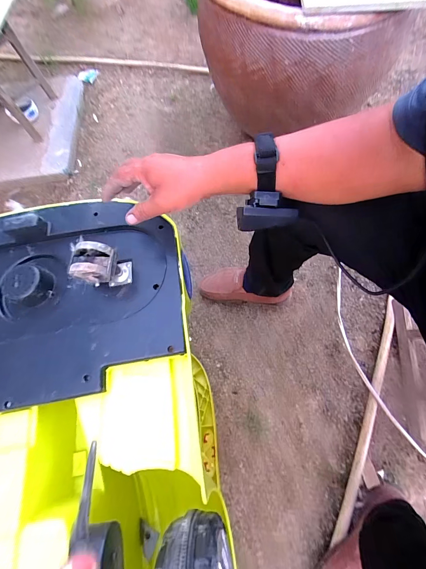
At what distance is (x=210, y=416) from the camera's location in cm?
68.2

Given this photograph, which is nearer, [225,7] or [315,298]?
[225,7]

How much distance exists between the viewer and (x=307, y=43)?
50.5 cm

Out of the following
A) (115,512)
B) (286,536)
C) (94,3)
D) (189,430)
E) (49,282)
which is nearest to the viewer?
(189,430)

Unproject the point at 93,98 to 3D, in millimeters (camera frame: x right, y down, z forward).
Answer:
(-522, -823, 1152)

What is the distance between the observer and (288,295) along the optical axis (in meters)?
0.808

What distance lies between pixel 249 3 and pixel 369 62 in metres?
0.298

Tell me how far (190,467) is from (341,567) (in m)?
0.475

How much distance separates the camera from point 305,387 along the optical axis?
2.415 ft

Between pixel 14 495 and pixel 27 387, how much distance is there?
104 mm

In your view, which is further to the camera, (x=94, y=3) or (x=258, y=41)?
(x=94, y=3)

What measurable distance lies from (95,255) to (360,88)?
0.746 meters

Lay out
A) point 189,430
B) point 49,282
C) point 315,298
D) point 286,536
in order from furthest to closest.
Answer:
point 315,298 > point 286,536 > point 49,282 > point 189,430

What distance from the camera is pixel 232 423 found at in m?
0.727

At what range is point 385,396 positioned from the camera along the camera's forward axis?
701 mm

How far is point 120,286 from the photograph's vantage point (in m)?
0.411

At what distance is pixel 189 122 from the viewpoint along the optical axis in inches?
41.30

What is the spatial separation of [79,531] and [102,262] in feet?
0.842

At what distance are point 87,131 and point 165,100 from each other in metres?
0.345

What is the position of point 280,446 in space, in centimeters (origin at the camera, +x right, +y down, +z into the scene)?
(16.2, 36.9, 70.4)

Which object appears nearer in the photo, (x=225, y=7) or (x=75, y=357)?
(x=75, y=357)

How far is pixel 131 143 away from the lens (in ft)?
3.403

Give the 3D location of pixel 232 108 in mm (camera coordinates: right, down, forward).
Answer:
(61, -542, 789)
